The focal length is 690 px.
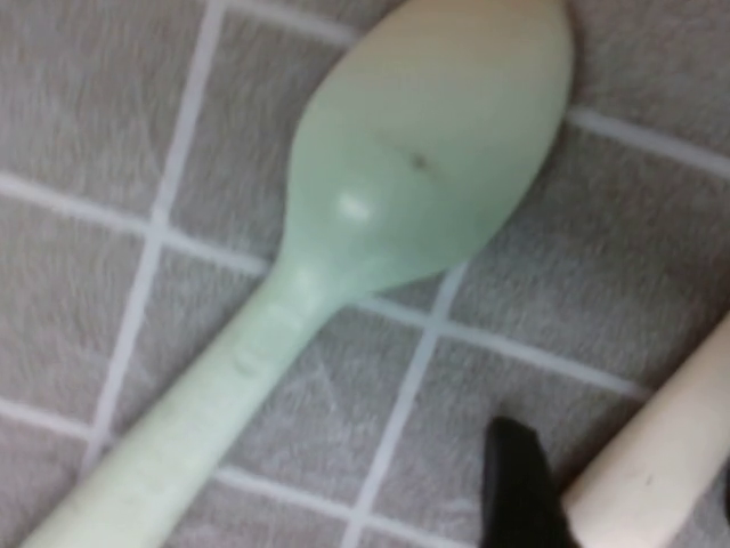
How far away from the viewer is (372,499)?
0.414ft

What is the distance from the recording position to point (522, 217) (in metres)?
0.115

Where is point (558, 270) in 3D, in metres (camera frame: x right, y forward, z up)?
(0.033, 0.117, 0.003)

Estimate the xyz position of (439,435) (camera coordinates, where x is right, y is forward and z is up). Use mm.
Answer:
(14, 124, -26)

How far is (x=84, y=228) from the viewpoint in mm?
117

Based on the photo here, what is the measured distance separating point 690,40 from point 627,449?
0.067 m

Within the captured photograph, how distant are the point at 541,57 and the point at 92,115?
0.234 ft

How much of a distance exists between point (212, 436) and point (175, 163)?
0.047 meters

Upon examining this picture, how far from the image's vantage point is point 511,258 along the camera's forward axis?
11.6 cm

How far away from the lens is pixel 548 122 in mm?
105

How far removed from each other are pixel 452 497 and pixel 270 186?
0.064 metres

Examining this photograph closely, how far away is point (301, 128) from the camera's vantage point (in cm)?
10.4

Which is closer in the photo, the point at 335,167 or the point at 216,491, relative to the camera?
the point at 335,167

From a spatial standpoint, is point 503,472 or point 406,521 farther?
point 406,521

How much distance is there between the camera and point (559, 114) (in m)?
0.106

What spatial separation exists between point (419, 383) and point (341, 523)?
0.100 feet

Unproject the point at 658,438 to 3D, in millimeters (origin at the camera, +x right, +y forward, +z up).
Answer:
(50, 117, -25)

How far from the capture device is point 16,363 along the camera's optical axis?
0.122 metres

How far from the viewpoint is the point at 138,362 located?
0.398 feet
